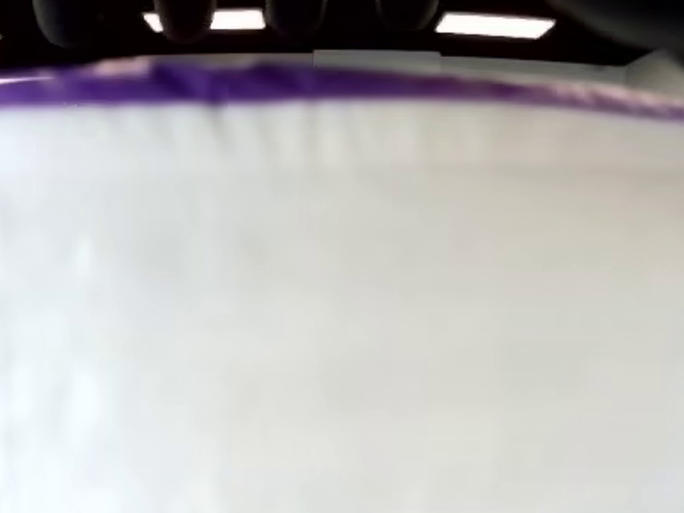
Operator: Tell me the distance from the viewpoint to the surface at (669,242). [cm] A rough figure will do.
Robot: Roughly 7 cm from the viewpoint.
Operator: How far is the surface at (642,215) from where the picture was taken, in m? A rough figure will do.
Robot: It's roughly 0.07 m from the lens.
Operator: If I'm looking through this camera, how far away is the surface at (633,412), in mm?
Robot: Roughly 70 mm from the viewpoint.
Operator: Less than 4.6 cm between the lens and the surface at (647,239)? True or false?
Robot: false
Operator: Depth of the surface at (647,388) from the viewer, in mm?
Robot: Depth: 71 mm.
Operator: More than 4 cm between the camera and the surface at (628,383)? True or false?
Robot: true
